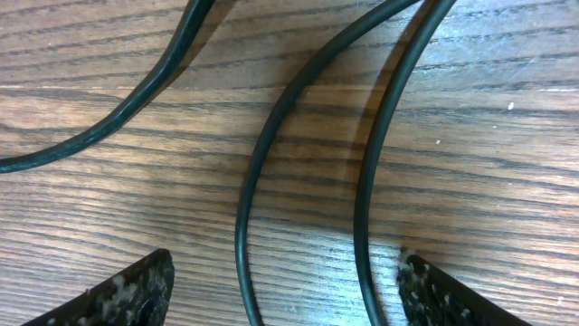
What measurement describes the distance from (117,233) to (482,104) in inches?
5.10

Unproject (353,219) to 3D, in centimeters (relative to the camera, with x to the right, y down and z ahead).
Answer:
(2.0, 1.8, 9.4)

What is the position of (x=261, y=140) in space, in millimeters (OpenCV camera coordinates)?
(-9, -7, 90)

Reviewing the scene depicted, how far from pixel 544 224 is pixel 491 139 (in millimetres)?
31

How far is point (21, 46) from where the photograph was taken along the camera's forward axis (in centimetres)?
9.5

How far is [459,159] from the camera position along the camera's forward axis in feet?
0.27

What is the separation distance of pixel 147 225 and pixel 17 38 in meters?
0.07

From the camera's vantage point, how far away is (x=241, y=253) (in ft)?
0.34

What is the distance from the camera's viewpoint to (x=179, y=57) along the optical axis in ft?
0.28

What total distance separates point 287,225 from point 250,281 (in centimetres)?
2.8

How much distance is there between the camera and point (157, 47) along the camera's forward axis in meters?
0.09

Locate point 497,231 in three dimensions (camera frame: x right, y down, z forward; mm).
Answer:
(62, 20, 87)

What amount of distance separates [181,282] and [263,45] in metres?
0.09

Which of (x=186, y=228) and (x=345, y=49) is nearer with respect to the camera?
(x=345, y=49)

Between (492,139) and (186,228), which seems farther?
(186,228)

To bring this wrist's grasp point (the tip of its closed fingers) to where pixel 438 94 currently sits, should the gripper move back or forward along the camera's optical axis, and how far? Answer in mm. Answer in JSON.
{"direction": "back", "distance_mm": 17}

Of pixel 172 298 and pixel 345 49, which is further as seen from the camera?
pixel 172 298

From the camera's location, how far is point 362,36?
0.08 m

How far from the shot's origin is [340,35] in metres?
0.08

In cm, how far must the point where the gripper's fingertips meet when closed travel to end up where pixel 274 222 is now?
1.5

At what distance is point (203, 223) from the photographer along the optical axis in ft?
0.34

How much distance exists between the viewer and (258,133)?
90 mm

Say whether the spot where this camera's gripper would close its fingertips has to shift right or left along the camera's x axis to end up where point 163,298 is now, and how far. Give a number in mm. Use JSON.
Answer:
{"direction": "left", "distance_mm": 38}

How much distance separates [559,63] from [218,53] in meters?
0.09

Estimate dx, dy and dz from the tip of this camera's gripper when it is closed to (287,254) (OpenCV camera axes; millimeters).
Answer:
(0, -2, 7)
